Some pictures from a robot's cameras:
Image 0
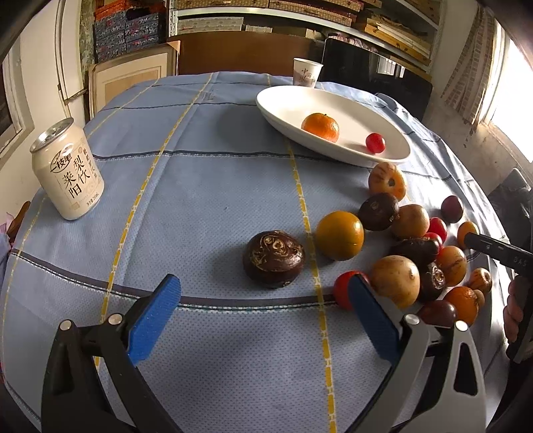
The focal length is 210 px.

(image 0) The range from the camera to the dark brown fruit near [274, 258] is 0.130 meters.
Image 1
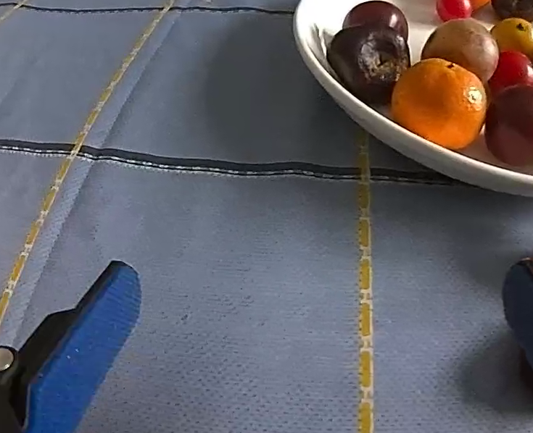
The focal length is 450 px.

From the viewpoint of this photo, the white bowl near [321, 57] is 0.225 meters away.
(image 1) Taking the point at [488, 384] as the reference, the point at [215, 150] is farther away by 0.082 meters.
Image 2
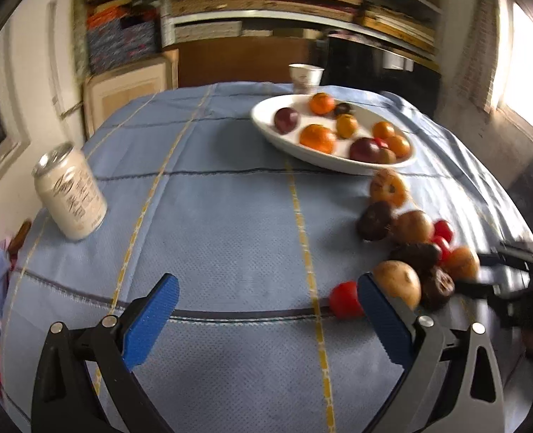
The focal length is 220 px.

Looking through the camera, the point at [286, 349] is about 0.125 meters away.
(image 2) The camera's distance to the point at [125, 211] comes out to 0.202 meters.
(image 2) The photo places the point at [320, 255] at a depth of 0.179 meters.
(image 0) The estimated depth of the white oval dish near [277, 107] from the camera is 0.300 meters.
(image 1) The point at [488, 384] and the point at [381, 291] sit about 0.059 meters from each other.
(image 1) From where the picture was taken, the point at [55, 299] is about 0.181 meters away.
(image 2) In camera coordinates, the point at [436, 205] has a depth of 0.233 meters.
